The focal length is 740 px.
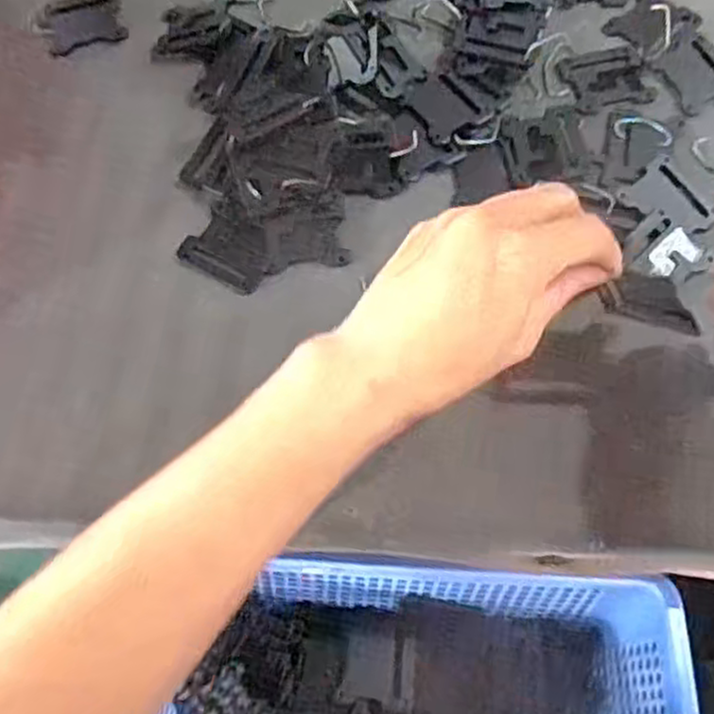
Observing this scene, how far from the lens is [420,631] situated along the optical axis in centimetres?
44.1

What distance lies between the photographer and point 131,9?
494 mm

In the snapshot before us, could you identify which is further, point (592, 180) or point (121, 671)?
point (592, 180)

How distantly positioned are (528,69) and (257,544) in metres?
0.346

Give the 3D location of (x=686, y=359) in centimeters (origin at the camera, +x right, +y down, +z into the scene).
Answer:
(17.0, 0.1, 38.5)

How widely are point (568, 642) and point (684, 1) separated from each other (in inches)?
16.38

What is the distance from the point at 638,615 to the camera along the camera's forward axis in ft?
1.344

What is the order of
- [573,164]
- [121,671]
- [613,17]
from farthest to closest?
[613,17] → [573,164] → [121,671]

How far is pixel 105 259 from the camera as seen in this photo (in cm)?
41.5

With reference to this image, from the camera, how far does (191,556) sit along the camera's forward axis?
256mm

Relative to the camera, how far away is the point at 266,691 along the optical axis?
430 mm

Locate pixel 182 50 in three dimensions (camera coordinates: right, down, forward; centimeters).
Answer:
(-11.5, -20.1, 47.9)

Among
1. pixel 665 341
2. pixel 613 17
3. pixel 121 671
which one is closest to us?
pixel 121 671

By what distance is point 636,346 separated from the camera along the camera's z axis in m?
0.392

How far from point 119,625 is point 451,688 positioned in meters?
0.250

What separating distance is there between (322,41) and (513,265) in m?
0.275

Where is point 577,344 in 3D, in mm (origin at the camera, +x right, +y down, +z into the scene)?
(118, -7, 397)

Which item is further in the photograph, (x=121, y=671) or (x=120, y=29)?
(x=120, y=29)

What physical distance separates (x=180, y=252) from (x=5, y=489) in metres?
0.156

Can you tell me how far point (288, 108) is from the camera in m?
0.428

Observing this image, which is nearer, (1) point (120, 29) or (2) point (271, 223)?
(2) point (271, 223)

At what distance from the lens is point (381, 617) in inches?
17.34

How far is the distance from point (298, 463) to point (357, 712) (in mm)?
227
